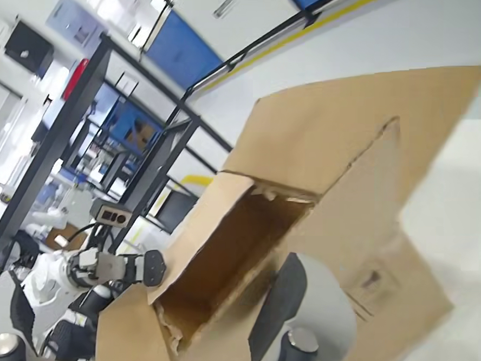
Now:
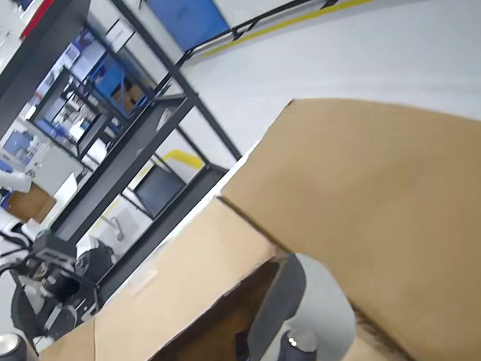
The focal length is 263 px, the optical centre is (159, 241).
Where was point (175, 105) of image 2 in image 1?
[183, 129]
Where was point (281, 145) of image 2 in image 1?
[256, 127]
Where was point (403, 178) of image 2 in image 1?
[316, 120]
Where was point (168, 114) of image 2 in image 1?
[178, 137]
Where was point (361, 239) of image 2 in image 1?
[299, 157]
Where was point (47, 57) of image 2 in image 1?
[80, 110]
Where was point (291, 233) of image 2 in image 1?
[266, 171]
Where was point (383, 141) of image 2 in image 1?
[306, 106]
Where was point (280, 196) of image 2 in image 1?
[258, 155]
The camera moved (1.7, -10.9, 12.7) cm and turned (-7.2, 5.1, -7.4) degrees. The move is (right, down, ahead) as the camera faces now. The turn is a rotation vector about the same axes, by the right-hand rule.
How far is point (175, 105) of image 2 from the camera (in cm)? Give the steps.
In image 1: (183, 129)
Lens distortion: small
With the camera's turn undone = (183, 129) rotated by (7.2, -5.1, 7.4) degrees = (178, 91)
Parallax in y = 91 - 105 = -14 px
Pixels from centre = 91 - 241 = -150 px
Depth = (focal length · move down - pixels from centre · move ahead) / parallax = (263 · (-10.9) - (-150) · 12.7) / (-14) = (-2866.7 - (-1905)) / (-14) = -961.7 / (-14) = 68.7 cm
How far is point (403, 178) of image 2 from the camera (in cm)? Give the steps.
In image 1: (316, 120)
Lens distortion: too large to triangulate
Depth by eye ≈ 15.2 cm
